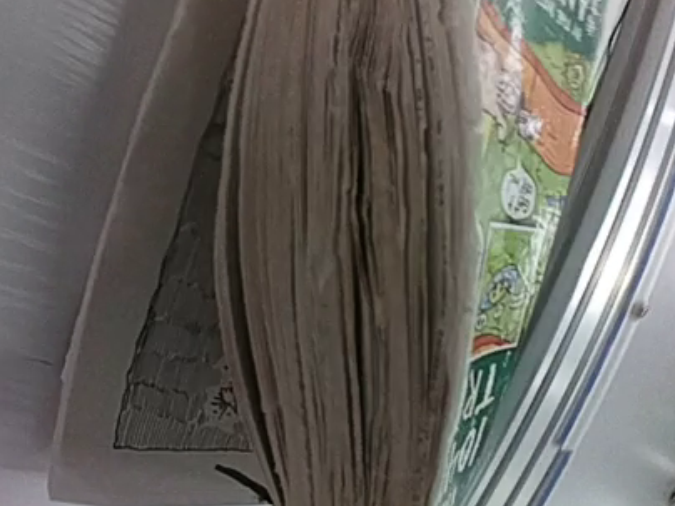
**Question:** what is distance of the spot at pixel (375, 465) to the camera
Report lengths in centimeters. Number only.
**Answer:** 7.1

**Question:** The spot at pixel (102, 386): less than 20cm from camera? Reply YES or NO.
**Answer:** YES

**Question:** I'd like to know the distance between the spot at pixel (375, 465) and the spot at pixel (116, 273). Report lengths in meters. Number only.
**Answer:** 0.085

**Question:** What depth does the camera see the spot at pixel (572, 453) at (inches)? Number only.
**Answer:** 11.4

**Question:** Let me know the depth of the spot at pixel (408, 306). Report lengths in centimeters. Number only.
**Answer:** 7.1

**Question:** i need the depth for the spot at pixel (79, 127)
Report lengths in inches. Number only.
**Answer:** 4.5

